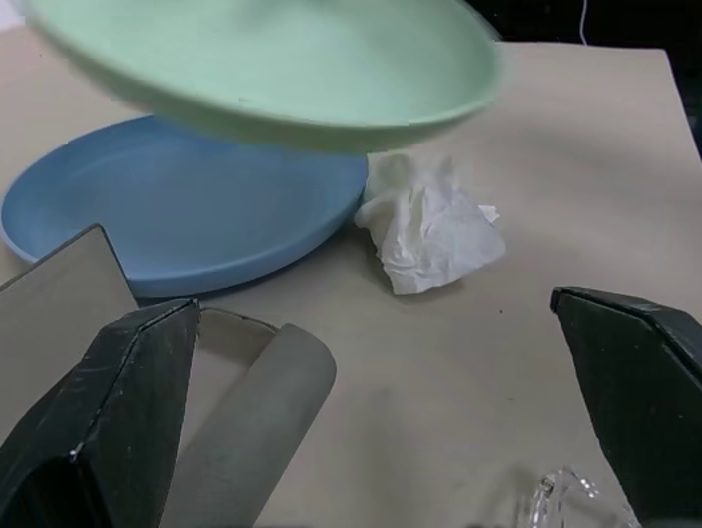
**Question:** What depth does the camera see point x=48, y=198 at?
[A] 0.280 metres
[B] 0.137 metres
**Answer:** [A] 0.280 metres

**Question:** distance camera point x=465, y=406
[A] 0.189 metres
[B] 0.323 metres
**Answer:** [A] 0.189 metres

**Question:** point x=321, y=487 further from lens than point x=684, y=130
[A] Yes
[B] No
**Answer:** [B] No

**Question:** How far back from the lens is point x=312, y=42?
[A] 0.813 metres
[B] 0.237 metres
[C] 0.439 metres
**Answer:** [B] 0.237 metres

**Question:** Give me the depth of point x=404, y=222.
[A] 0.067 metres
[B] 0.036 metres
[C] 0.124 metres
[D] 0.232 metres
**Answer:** [D] 0.232 metres

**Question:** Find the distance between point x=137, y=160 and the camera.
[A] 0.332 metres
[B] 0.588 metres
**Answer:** [A] 0.332 metres

